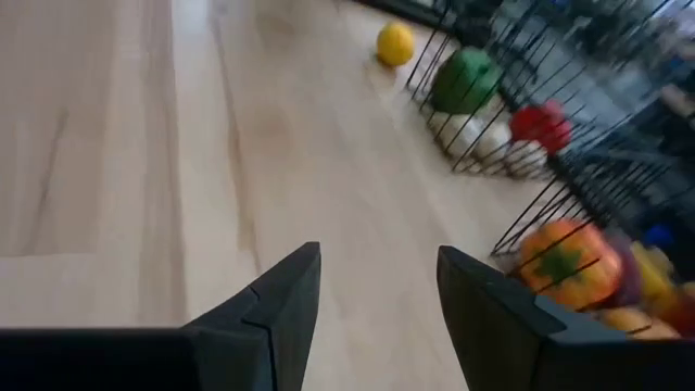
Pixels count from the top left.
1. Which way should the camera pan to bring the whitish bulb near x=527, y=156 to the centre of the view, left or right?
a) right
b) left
a) right
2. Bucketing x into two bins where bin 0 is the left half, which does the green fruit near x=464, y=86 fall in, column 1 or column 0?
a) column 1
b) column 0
a) column 1
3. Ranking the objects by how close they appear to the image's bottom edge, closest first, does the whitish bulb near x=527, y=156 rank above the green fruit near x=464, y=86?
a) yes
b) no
a) yes
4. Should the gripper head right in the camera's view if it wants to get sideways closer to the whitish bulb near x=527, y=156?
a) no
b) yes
b) yes
